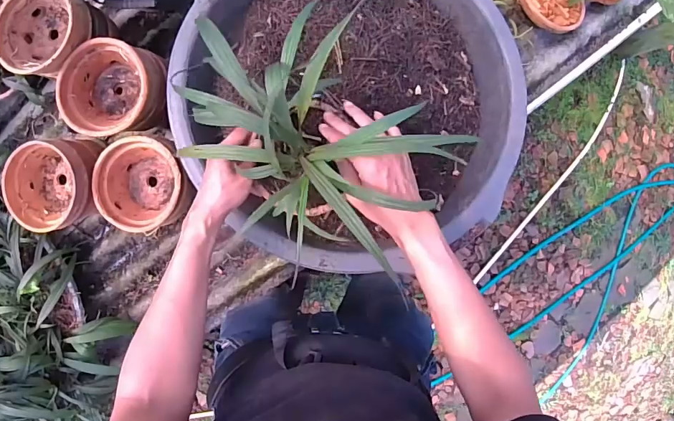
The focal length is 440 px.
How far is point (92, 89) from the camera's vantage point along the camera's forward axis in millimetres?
640

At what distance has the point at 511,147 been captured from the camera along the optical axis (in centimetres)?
62.9

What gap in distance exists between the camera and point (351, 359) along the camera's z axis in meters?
0.459

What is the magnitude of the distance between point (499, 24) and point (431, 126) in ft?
0.663

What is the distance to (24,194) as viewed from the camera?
611mm

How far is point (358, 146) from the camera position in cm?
45.9

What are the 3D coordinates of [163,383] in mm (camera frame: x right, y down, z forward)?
(-169, 172, 390)

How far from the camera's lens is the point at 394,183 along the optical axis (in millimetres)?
504

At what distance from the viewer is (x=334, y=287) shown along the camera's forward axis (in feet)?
4.682

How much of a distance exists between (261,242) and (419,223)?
0.231 m

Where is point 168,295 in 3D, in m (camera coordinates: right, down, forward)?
(-0.182, 0.093, 0.450)

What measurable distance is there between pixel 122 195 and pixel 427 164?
50.8 cm

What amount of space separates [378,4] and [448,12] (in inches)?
4.67

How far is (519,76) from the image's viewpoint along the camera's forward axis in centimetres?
61.6

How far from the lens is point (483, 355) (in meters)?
0.433

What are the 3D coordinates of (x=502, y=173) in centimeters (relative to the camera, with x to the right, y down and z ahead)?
(25.0, -5.7, 63.1)

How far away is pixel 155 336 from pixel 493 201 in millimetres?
494
